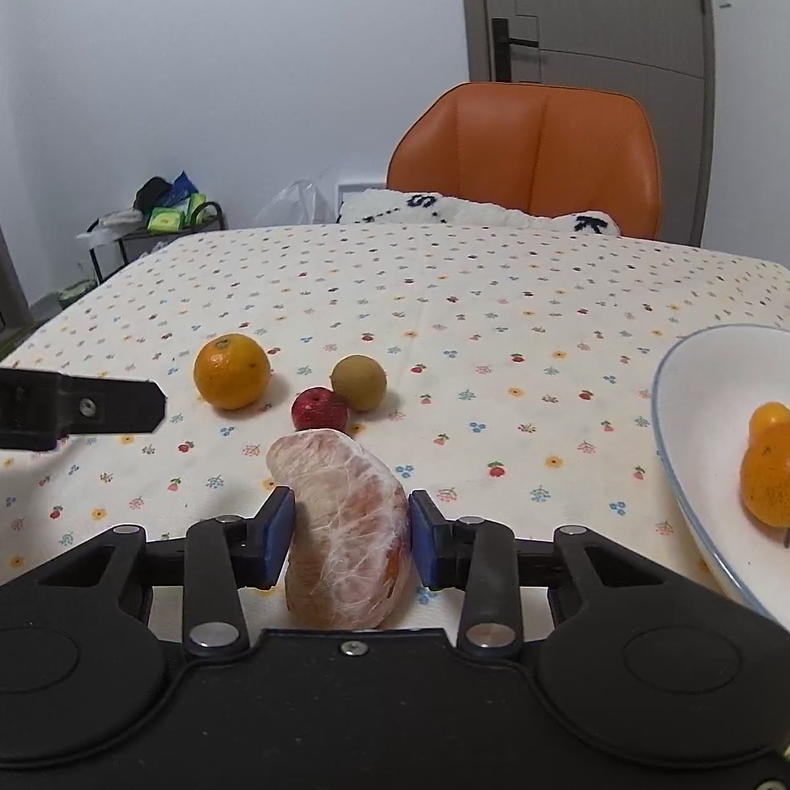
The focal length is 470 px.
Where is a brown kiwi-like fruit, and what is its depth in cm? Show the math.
Location: (358, 382)
Edges: (340, 359), (380, 404)
Apparent size = sqrt((380 - 340)^2 + (404 - 359)^2) = 60 px
Physical size: about 2.7 cm
Depth = focal length * physical size / apparent size = 470 * 2.7 / 60 = 21.1 cm
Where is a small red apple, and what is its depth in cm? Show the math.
Location: (319, 411)
Edges: (291, 408), (349, 410)
Apparent size = sqrt((349 - 291)^2 + (410 - 408)^2) = 58 px
Physical size: about 2.5 cm
Depth = focal length * physical size / apparent size = 470 * 2.5 / 58 = 20.3 cm
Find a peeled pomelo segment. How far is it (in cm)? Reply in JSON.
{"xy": [346, 531], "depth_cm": 12.2}
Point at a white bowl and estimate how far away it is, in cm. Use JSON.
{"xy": [706, 411], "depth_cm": 16.9}
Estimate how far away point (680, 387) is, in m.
0.164
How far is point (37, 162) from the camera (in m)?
1.834
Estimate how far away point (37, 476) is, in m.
0.202
